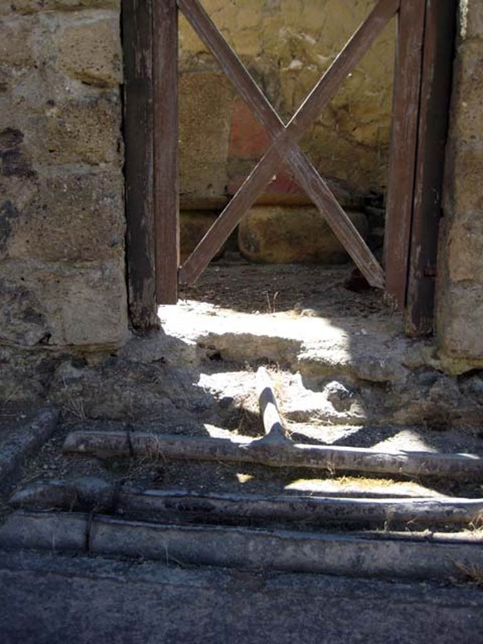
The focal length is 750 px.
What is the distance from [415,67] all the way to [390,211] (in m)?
0.51

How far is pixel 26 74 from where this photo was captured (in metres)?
2.53

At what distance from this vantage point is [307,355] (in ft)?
9.30

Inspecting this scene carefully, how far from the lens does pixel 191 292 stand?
376 cm

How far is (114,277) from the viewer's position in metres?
2.70

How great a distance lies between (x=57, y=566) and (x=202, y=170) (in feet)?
9.81

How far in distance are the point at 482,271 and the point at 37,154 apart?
1609 mm

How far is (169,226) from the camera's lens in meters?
2.77

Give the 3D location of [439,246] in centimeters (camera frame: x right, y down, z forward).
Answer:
(73, -27, 274)

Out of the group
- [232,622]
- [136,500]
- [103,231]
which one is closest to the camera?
[232,622]

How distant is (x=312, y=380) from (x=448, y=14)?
4.54 feet

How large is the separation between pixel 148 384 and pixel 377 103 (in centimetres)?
251

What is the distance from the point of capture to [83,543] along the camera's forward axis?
2.04m

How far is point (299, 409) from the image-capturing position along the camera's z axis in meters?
2.72

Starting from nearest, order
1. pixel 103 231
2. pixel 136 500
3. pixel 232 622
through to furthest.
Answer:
pixel 232 622
pixel 136 500
pixel 103 231

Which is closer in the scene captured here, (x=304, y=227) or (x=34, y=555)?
(x=34, y=555)

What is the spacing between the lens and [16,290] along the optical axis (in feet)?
8.82

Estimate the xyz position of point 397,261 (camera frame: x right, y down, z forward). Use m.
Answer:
(0.59, -0.23, 2.82)

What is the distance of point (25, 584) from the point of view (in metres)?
1.88

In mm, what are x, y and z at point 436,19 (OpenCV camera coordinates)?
(681, -1055, 2611)

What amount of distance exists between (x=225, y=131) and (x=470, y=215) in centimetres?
219

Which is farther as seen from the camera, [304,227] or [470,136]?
[304,227]

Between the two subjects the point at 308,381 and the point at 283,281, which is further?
the point at 283,281
